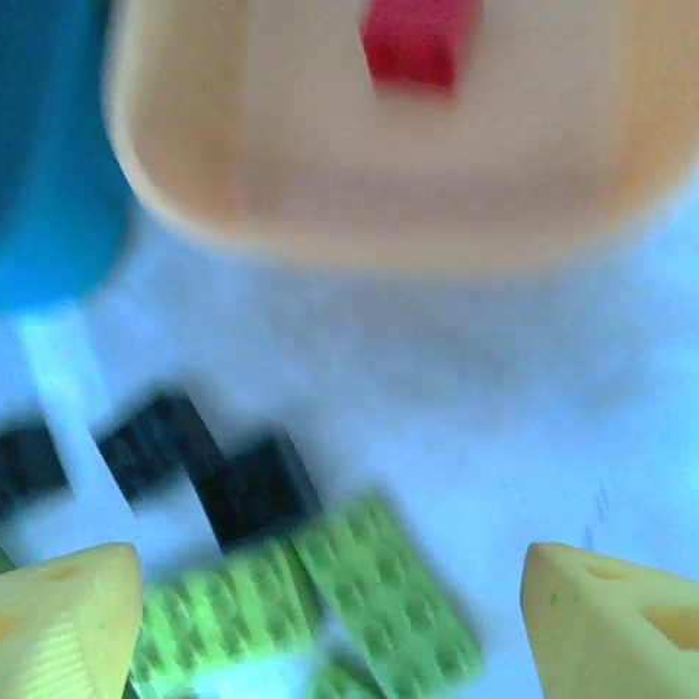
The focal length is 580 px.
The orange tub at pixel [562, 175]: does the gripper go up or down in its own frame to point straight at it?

up

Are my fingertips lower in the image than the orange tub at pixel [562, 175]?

yes

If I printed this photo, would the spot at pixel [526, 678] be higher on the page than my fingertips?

no

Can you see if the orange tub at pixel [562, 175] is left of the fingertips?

no

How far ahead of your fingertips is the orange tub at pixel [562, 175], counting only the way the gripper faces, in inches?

5.3 in

